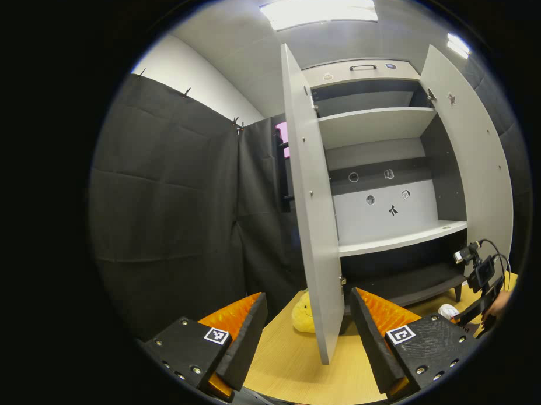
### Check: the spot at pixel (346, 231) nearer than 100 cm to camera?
yes

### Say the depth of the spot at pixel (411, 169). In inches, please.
23.2 in

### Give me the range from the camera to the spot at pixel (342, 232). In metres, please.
0.676 m

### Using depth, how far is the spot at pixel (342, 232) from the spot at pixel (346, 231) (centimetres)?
1.9 cm

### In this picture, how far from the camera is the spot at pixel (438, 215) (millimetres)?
513 mm

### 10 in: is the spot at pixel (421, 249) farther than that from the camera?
yes

